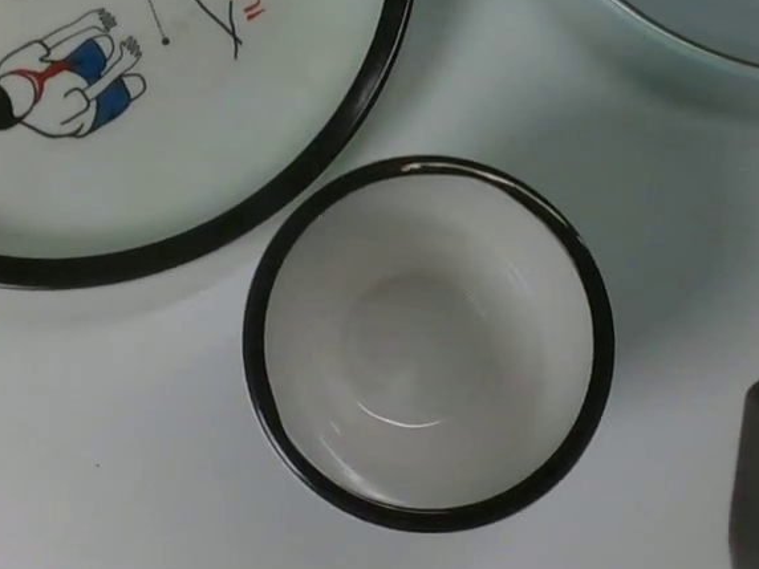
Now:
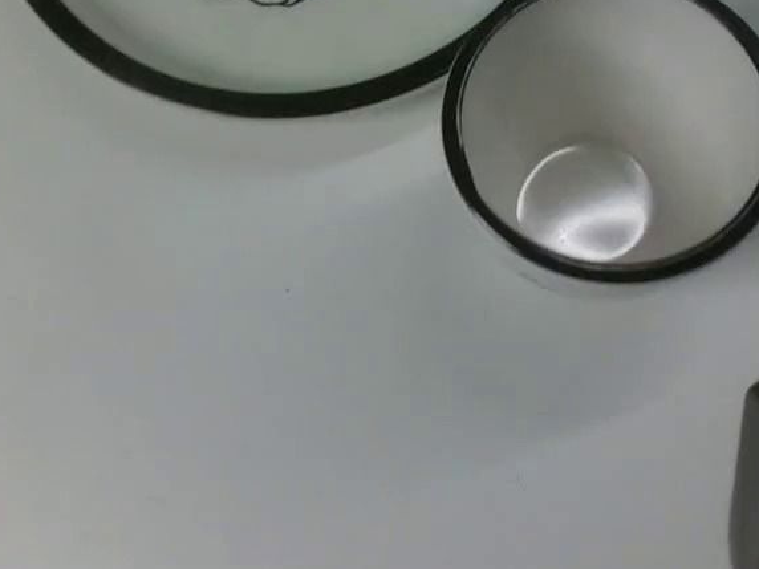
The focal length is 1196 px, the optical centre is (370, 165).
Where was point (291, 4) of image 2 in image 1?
[83, 135]
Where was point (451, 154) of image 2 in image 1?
[261, 378]
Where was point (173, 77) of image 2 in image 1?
out of view
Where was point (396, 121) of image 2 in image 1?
[207, 257]
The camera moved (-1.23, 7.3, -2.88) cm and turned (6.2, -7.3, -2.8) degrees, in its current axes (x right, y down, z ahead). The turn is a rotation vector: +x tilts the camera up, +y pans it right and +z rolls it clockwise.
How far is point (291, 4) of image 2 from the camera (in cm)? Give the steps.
Same point in image 1: (83, 135)
Lens distortion: small
With the camera's turn undone = (83, 135) rotated by (-6.2, 7.3, 2.8) degrees = (238, 254)
Parallax in y = 254 − 4 = 250 px
Pixels from centre = 254 − 165 = 89 px
Depth = (focal length × move down − pixels from centre × move ahead) / parallax = (1196 × 7.3 − 89 × (-2.88)) / 250 = (8730.8 − (-256.32)) / 250 = 8987.12 / 250 = 35.9 cm
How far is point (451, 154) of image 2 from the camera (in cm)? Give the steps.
Same point in image 1: (261, 378)
Lens distortion: small
With the camera's turn undone = (261, 378) rotated by (-6.2, 7.3, 2.8) degrees = (399, 512)
Parallax in y = 512 − 154 = 358 px
Pixels from centre = 512 − 165 = 347 px
Depth = (focal length × move down − pixels from centre × move ahead) / parallax = (1196 × 7.3 − 347 × (-2.88)) / 358 = (8730.8 − (-999.36)) / 358 = 9730.16 / 358 = 27.2 cm
